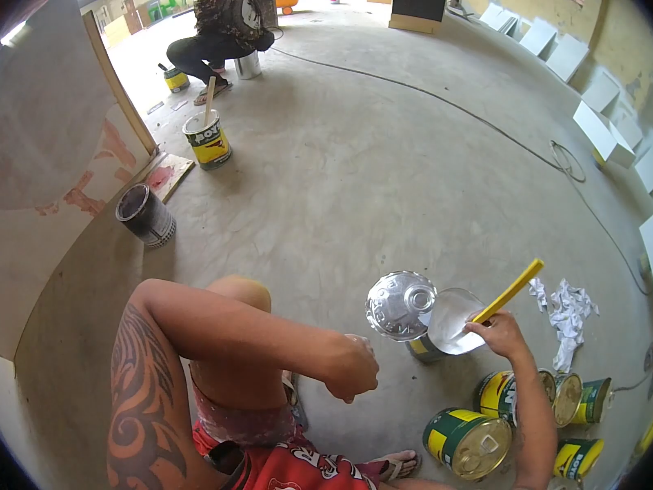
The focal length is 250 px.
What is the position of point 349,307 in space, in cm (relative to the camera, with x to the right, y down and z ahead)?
(6.5, 17.8, 69.5)

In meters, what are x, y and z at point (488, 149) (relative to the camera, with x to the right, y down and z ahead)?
(0.811, -0.471, 0.993)

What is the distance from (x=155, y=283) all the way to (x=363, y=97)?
1305 mm

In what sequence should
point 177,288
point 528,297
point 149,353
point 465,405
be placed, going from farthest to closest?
point 528,297 > point 465,405 > point 177,288 > point 149,353

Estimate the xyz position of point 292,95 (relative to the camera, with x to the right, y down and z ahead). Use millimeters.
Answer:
(-191, -818, 1190)

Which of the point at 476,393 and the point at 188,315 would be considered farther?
the point at 476,393

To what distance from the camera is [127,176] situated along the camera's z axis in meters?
0.92

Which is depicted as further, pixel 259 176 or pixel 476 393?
pixel 259 176

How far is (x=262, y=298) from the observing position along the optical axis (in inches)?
12.54

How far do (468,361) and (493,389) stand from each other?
13.4 cm

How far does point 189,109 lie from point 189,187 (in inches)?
28.30

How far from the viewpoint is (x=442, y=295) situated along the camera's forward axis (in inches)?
21.15

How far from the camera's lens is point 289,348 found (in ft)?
0.78

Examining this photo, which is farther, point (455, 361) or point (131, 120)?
point (131, 120)

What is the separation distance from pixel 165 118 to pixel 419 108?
152.1 cm

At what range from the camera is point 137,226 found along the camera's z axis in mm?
644

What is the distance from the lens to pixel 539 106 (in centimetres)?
139.3

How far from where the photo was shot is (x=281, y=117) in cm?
110.1

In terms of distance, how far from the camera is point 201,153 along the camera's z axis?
2.870ft

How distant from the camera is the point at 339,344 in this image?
0.824ft

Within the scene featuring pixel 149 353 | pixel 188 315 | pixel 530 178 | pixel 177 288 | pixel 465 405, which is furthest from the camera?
pixel 530 178

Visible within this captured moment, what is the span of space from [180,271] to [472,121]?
1.58 m

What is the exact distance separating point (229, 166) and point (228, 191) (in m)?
0.14
